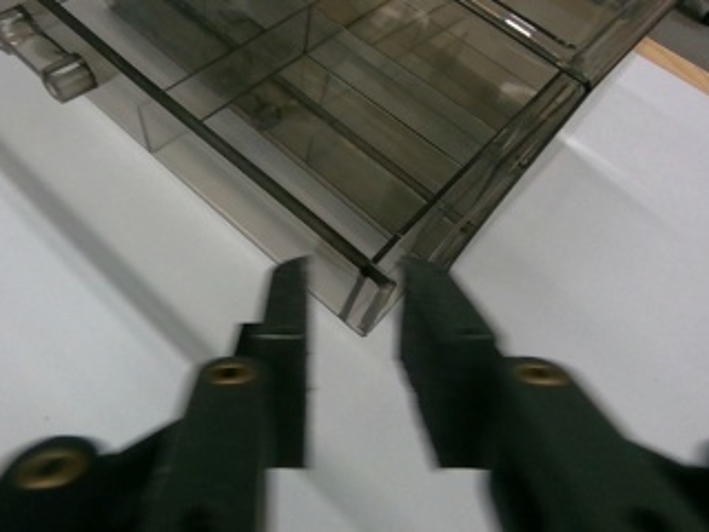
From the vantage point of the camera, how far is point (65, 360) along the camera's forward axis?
160mm

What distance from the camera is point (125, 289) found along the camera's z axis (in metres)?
0.178

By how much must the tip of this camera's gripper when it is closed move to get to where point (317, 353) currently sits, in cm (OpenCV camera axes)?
(-1.4, 2.7, 7.0)

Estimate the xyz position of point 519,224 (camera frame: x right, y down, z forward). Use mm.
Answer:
(79, -20, 240)

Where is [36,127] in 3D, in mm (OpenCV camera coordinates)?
(-144, -63, 205)

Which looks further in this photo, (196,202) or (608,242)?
(608,242)

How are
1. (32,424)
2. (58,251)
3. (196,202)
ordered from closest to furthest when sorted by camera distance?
(32,424), (58,251), (196,202)

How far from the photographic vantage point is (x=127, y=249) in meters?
0.186

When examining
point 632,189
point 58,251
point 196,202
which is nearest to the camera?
point 58,251

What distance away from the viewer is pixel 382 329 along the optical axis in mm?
195

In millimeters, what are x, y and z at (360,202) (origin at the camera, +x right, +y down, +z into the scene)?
(2, -29, 219)

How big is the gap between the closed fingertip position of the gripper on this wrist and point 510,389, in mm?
51

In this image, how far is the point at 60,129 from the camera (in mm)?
208

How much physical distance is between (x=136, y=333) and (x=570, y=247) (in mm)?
199

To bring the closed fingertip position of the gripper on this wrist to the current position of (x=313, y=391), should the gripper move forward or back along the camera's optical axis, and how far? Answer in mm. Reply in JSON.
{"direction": "forward", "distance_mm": 63}

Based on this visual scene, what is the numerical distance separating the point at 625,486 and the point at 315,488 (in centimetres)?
12.6

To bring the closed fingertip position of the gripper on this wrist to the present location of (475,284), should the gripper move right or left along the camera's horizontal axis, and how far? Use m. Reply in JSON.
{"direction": "right", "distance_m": 0.053}

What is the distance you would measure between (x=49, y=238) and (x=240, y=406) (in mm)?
162

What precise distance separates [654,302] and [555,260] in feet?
0.162

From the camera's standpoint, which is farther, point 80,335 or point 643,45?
point 643,45

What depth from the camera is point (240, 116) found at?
0.232 metres

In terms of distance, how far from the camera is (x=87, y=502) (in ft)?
0.166

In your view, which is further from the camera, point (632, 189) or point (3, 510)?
point (632, 189)

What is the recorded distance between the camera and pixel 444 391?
7.5cm

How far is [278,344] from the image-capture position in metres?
0.074

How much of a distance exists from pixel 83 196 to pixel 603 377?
0.230m
